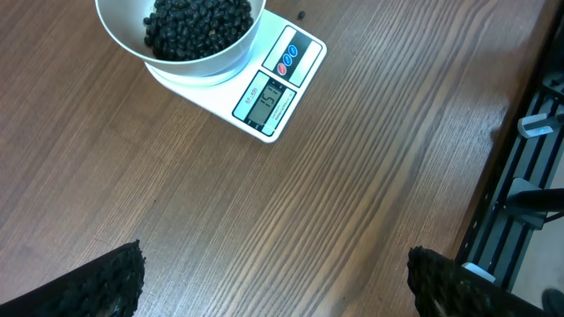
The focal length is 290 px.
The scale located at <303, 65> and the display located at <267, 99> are 2.6 inches apart.
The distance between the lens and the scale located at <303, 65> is 14.2 inches.
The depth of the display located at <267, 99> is 13.7 inches.
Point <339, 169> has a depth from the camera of 14.1 inches.
